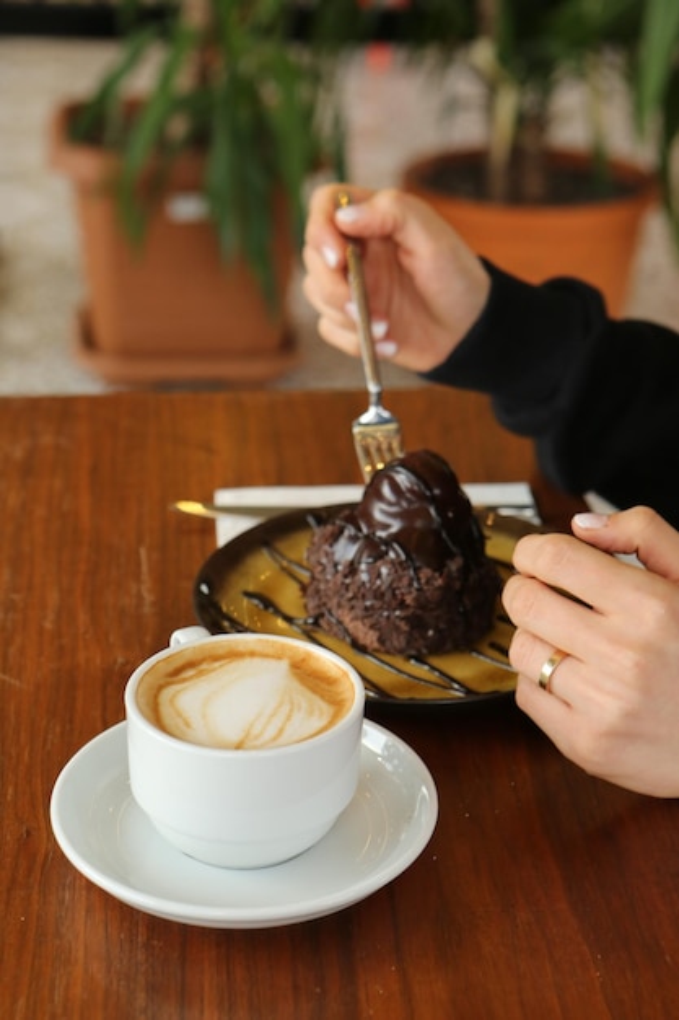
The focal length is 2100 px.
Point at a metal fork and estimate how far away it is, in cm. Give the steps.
Position in the image: (376, 417)
Opposite edges: (344, 193), (380, 466)
Span in pixels = sqrt((380 - 344)**2 + (466 - 193)**2) = 275 px
Physical span ~ 15.8 cm
Distance = focal length * physical span / span in pixels = 2100 * 15.8 / 275 = 120.7 cm
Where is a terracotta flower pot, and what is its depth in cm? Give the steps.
Position in the image: (168, 282)
Opposite edges: (51, 132), (253, 380)
Span in pixels = sqrt((253 - 51)**2 + (380 - 132)**2) = 320 px
Physical span ~ 34.2 cm
Distance = focal length * physical span / span in pixels = 2100 * 34.2 / 320 = 224.4 cm
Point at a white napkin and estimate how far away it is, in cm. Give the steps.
Position in the image: (332, 496)
Opposite edges: (215, 502), (531, 496)
Span in pixels = sqrt((531 - 215)**2 + (502 - 496)**2) = 316 px
Physical span ~ 18.0 cm
Distance = focal length * physical span / span in pixels = 2100 * 18.0 / 316 = 119.6 cm
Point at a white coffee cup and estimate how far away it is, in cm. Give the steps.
Position in the image: (258, 740)
Opposite edges: (127, 729), (359, 760)
Span in pixels = sqrt((359 - 127)**2 + (760 - 729)**2) = 234 px
Physical span ~ 9.6 cm
Distance = focal length * physical span / span in pixels = 2100 * 9.6 / 234 = 86.2 cm
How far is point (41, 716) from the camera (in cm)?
99.0
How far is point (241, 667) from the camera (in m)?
0.893
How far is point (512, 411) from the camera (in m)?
1.288
